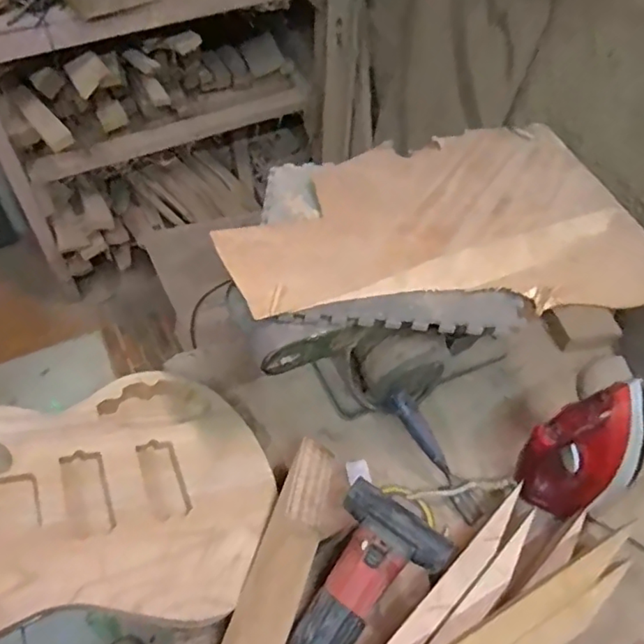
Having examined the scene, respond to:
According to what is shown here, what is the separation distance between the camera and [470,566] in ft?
2.199

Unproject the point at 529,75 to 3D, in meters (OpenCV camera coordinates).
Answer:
(0.404, -0.489, 1.148)

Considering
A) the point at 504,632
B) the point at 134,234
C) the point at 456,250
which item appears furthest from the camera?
the point at 134,234

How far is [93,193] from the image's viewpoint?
5.288ft

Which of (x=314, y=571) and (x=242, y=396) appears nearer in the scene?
(x=314, y=571)

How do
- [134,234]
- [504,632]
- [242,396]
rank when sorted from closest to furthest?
[504,632]
[242,396]
[134,234]

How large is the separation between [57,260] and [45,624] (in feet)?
3.519

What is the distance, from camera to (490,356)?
36.33 inches

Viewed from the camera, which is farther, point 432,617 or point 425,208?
point 425,208

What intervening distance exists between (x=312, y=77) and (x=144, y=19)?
0.577 m

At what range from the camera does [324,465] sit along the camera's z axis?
0.737m

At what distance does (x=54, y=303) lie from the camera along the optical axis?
72.32 inches

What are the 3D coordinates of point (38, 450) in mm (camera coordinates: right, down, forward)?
(-337, 152, 625)

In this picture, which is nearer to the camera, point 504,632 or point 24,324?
point 504,632

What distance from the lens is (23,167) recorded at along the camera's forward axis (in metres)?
1.462

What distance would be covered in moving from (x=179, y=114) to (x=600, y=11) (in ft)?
3.571

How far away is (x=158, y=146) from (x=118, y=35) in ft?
1.151

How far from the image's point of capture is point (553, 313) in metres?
0.966

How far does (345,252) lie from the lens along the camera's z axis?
0.676 metres

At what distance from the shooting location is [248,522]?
67.9 cm

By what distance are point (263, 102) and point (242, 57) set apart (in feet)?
0.449

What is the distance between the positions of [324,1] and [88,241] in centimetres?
93.6

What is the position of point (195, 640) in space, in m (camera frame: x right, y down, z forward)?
(-0.152, 0.378, 0.639)
